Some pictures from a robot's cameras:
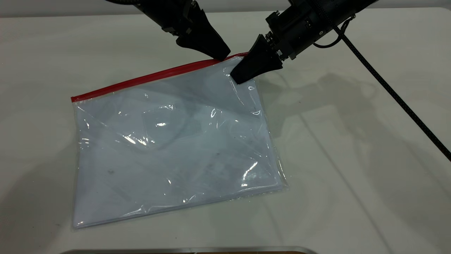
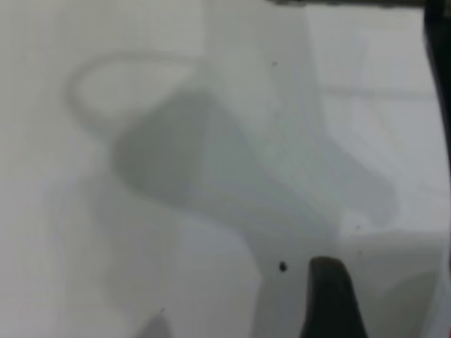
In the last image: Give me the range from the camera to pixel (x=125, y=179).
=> about 256 mm
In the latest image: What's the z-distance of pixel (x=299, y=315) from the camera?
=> about 255 mm
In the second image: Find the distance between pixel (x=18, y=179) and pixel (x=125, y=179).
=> about 46 mm
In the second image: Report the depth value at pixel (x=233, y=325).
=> about 244 mm
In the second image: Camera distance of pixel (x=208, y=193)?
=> about 266 mm
